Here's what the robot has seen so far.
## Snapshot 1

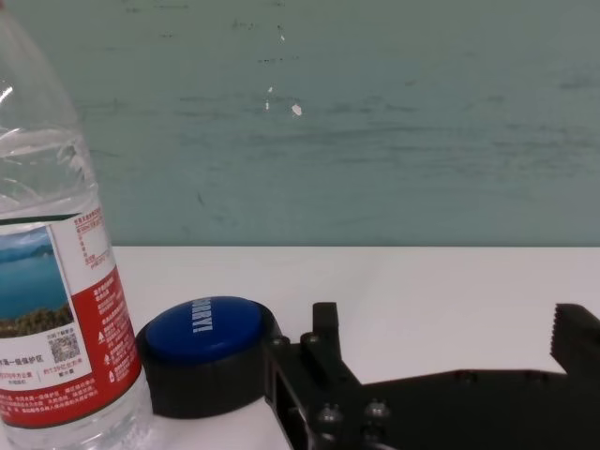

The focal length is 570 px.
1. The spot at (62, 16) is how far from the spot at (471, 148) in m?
0.375 m.
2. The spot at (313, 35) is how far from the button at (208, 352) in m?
0.281 m.
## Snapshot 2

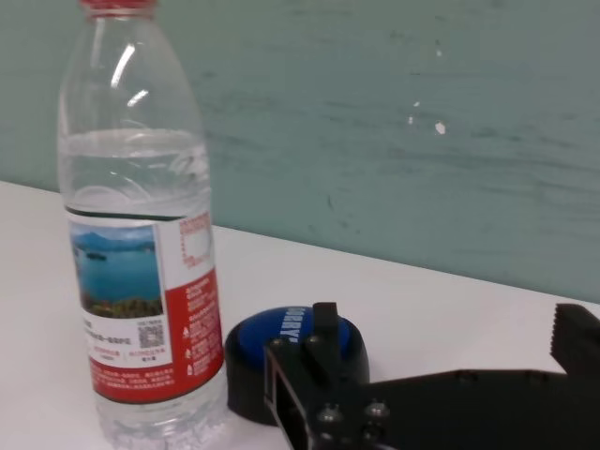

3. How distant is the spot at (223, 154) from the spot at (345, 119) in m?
0.156 m.
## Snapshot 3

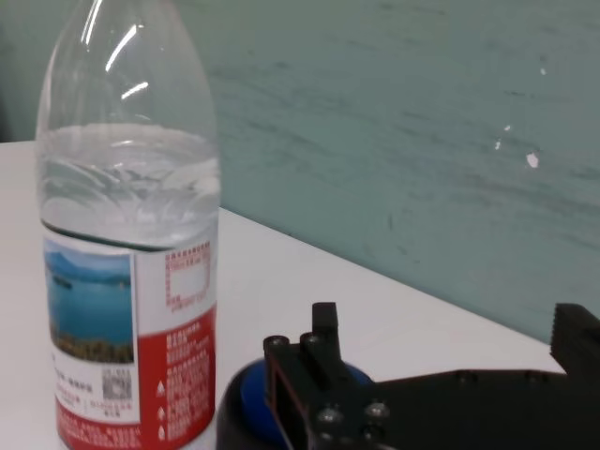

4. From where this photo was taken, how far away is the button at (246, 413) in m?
0.251 m.
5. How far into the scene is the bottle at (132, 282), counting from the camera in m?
0.189 m.
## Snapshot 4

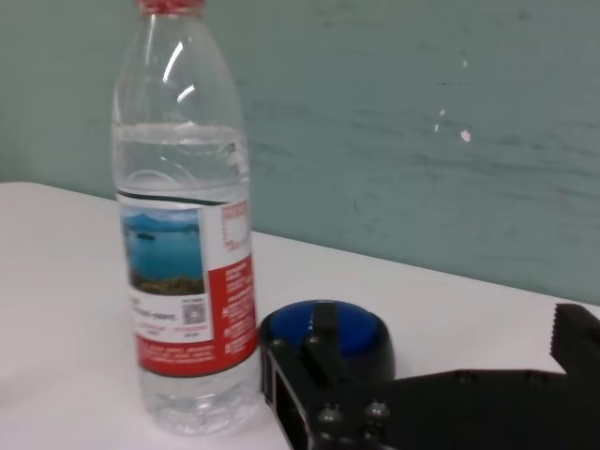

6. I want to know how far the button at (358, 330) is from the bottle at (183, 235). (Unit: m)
0.121 m.
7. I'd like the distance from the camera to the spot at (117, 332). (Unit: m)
0.403 m.
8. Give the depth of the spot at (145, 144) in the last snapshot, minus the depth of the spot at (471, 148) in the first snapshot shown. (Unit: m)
-0.204 m.
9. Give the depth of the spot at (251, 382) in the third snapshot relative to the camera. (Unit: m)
0.267 m.
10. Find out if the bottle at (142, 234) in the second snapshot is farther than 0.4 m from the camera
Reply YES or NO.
NO.
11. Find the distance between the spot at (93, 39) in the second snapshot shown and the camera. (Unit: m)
0.232 m.
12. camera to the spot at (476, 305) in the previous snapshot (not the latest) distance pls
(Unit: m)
0.437 m.
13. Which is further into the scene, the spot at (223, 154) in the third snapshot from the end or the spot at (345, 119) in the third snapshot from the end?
The spot at (223, 154) in the third snapshot from the end.
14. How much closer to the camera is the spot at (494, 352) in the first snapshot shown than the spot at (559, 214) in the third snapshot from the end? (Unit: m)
0.104 m.
